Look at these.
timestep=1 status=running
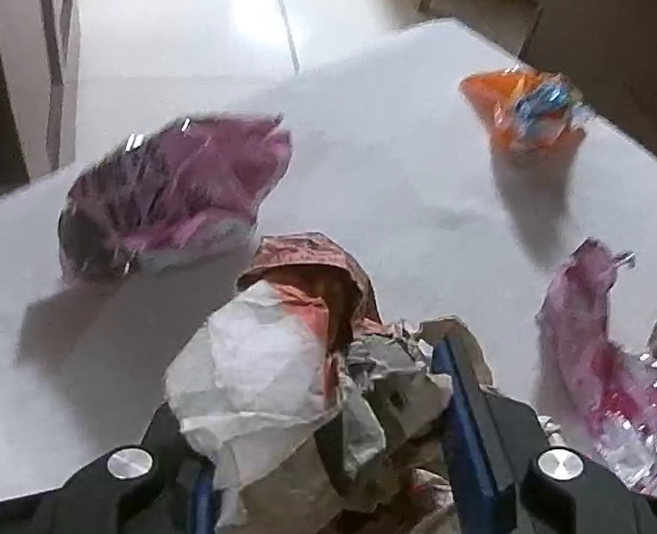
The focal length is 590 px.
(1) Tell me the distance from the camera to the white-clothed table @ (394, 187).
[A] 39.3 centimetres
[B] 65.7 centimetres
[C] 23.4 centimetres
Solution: [A]
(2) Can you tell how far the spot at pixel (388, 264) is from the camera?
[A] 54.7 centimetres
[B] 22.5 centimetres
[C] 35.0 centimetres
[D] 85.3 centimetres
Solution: [C]
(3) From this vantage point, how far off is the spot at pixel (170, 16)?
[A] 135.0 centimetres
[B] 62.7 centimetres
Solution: [A]
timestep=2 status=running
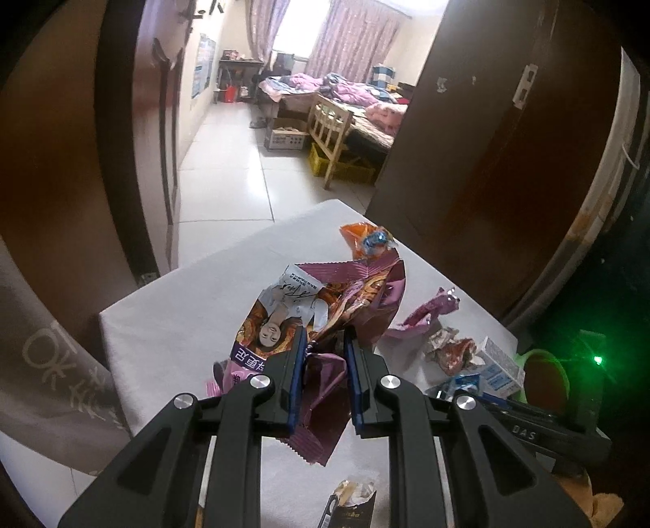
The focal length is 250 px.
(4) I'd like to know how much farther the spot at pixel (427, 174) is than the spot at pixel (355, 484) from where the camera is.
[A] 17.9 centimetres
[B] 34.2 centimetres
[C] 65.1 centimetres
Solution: [C]
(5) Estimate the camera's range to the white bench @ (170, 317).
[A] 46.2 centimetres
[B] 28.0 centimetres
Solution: [B]
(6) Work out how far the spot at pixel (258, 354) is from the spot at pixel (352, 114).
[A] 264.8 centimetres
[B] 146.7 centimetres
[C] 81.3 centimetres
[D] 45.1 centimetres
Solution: [B]
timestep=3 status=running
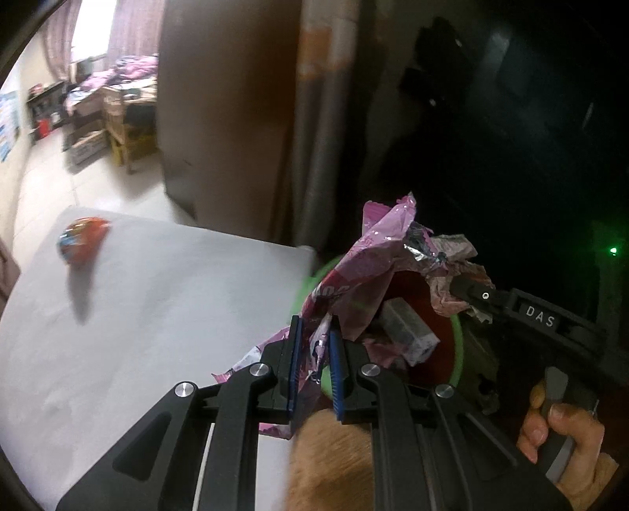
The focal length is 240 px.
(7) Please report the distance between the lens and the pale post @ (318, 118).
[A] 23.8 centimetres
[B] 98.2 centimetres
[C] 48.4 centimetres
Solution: [A]
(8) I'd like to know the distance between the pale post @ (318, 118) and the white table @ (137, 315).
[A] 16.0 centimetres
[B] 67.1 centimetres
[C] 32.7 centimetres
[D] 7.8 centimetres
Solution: [C]
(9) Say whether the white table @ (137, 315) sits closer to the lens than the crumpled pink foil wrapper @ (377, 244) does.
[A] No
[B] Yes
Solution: [A]
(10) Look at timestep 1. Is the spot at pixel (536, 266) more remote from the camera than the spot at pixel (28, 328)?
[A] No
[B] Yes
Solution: [B]
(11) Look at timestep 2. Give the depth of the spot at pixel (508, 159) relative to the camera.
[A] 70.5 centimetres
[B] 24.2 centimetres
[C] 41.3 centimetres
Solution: [C]
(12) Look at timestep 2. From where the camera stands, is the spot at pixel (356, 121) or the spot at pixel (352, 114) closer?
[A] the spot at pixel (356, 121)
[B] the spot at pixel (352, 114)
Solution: [B]
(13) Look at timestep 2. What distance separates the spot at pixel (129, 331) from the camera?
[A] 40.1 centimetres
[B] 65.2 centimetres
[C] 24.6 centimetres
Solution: [C]
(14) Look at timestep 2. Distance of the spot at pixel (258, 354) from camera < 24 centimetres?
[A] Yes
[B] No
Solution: [A]
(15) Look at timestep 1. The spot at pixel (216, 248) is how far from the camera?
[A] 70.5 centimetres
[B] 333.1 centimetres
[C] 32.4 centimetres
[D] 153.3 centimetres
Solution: [C]
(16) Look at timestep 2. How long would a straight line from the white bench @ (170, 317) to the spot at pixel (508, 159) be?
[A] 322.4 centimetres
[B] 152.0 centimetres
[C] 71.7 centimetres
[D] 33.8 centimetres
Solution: [C]
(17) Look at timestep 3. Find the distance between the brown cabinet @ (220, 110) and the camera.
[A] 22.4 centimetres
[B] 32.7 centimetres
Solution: [B]
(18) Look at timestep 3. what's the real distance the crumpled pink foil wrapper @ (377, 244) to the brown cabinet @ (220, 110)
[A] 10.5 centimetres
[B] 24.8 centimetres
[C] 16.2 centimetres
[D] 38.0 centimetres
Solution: [D]
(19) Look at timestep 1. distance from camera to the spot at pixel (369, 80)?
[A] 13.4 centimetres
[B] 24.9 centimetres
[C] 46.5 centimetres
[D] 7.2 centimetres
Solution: [C]
